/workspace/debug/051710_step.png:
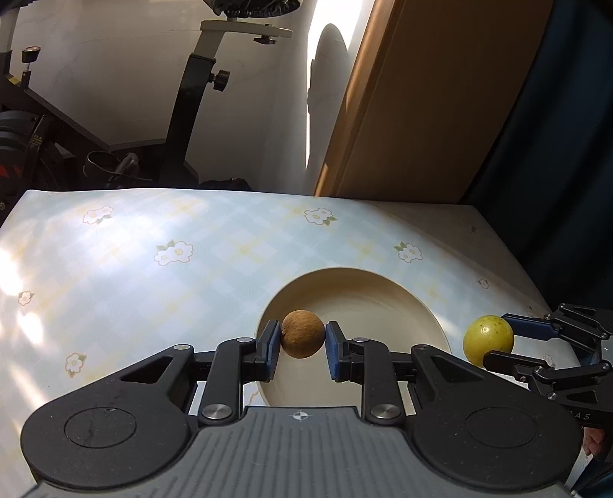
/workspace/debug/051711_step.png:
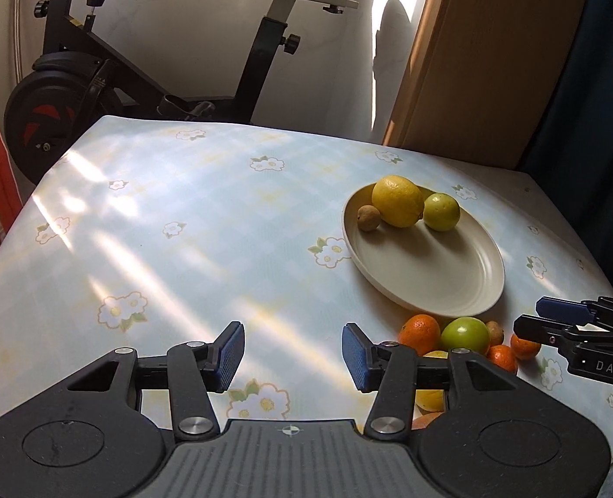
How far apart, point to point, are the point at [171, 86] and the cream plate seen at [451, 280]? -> 1.065 meters
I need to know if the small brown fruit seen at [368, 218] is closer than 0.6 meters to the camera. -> Yep
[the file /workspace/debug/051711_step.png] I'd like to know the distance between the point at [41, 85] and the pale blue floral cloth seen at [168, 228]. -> 0.780 meters
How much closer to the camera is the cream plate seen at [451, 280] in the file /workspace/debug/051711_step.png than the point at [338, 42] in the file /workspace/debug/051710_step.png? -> 0.083 meters
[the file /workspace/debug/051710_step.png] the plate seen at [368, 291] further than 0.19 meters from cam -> Yep
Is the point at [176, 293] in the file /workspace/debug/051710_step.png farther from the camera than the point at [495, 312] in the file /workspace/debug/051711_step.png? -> Nope
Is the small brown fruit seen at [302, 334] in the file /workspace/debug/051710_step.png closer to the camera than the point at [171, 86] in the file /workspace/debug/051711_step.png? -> Yep
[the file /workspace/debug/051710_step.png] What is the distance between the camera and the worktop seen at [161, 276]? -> 0.274 meters
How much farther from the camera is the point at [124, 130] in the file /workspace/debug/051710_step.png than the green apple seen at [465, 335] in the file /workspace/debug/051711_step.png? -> 0.536 meters
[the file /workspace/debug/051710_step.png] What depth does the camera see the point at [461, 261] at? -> 0.408 meters
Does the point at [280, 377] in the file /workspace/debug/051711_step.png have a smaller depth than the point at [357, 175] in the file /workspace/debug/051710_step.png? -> Yep
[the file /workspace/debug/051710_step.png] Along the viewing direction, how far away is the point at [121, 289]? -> 0.250 meters
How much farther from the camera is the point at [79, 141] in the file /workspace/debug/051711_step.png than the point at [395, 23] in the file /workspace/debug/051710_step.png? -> 0.142 meters
